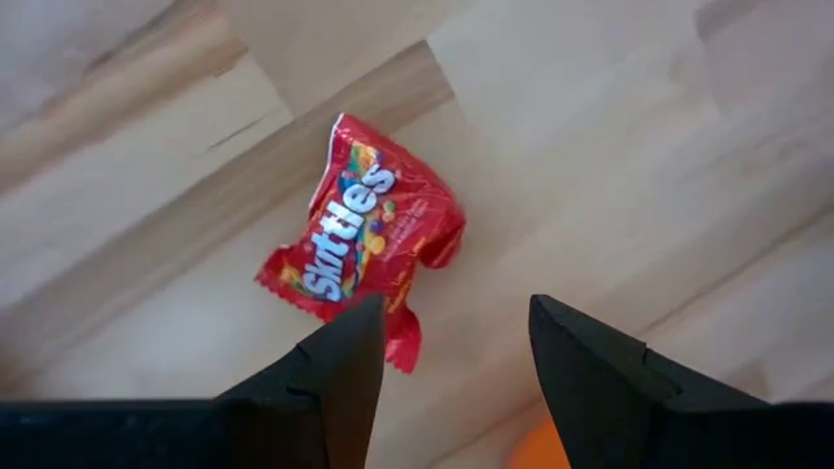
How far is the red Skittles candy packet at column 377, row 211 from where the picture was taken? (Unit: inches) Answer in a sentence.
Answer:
In camera coordinates, the red Skittles candy packet at column 377, row 211 has a depth of 5.4 in.
